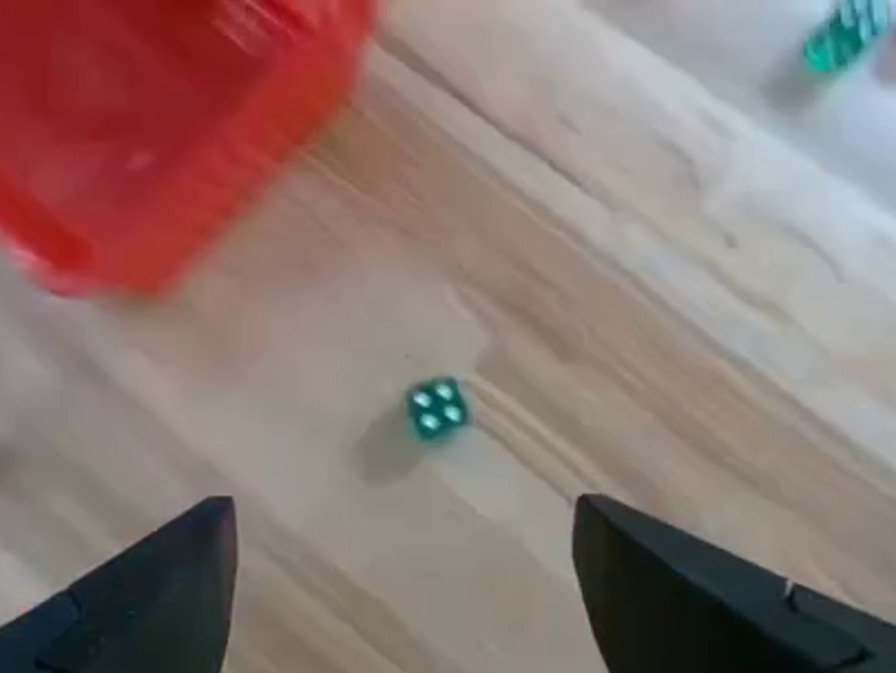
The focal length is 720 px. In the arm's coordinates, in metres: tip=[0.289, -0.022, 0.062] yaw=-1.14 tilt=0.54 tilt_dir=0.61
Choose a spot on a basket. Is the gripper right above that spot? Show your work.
Basket: pixel (91, 111)
Where the gripper would land: (421, 520)
Gap right in the image ≈ -0.093 m
Gap up in the image ≈ 0.116 m
Image right, in the arm's axes = (cos(yaw), sin(yaw)) = (cos(-1.14), sin(-1.14)) = (0.418, -0.909)
Image up, in the arm's axes = (-sin(yaw), cos(yaw)) = (0.909, 0.418)
Move = gap right * image right + gap up * image up = -0.093 * (0.418, -0.909) + 0.116 * (0.909, 0.418) = (0.067, 0.133) m
New position = tip + move = (0.289, -0.022) + (0.067, 0.133) = (0.356, 0.111) m
Distance to move = sqrt(0.067^2 + 0.133^2) = 0.149 m
Lined up (within 0.02 m)? 0.149 >= 0.02, so no
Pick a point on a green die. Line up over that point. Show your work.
Green die: pixel (436, 410)
Where the gripper would land: (421, 520)
Gap right in the image ≈ 0.004 m
Gap up in the image ≈ 0.027 m
Image right, in the arm's axes = (cos(yaw), sin(yaw)) = (cos(-1.14), sin(-1.14)) = (0.418, -0.909)
Image up, in the arm's axes = (-sin(yaw), cos(yaw)) = (0.909, 0.418)
Move = gap right * image right + gap up * image up = 0.004 * (0.418, -0.909) + 0.027 * (0.909, 0.418) = (0.026, 0.008) m
New position = tip + move = (0.289, -0.022) + (0.026, 0.008) = (0.315, -0.014) m
Distance to move = sqrt(0.026^2 + 0.008^2) = 0.027 m
Lined up to begin with (within 0.02 m)? 0.027 >= 0.02, so no
